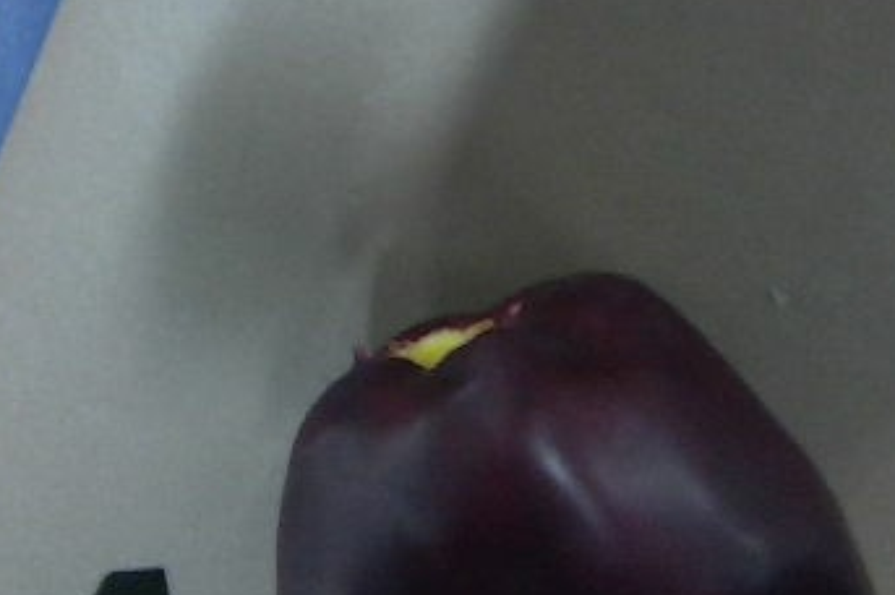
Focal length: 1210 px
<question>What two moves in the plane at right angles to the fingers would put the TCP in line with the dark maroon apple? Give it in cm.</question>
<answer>Right by 0.4 centimetres and up by 0.6 centimetres.</answer>
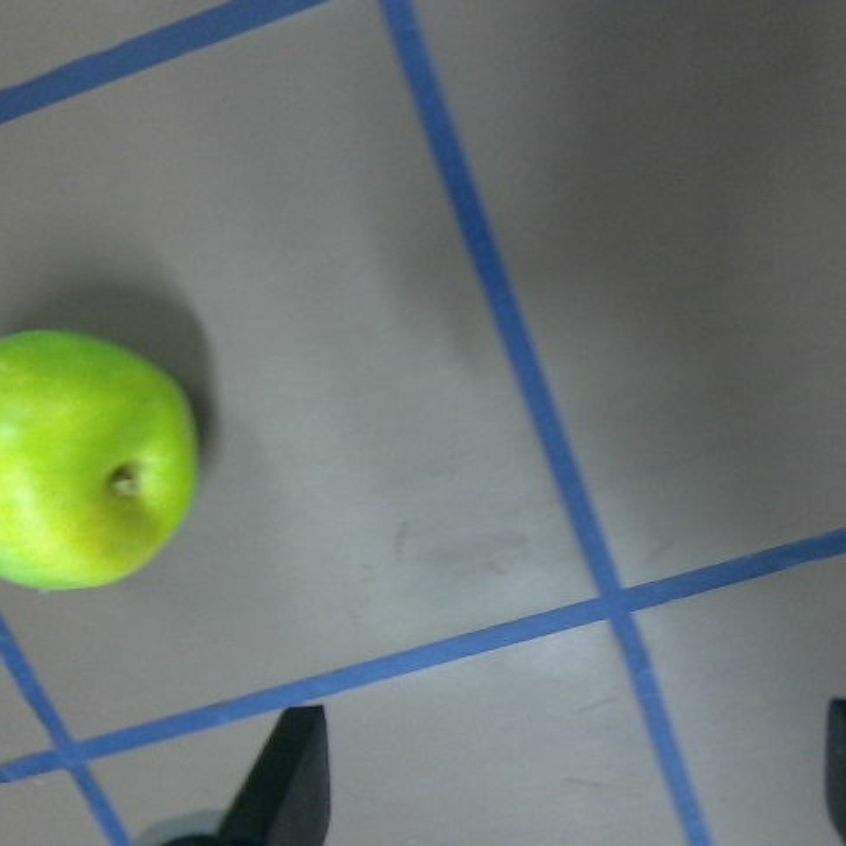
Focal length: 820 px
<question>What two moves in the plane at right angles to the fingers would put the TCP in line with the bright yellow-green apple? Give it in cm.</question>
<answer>Left by 14.5 centimetres and up by 4.5 centimetres.</answer>
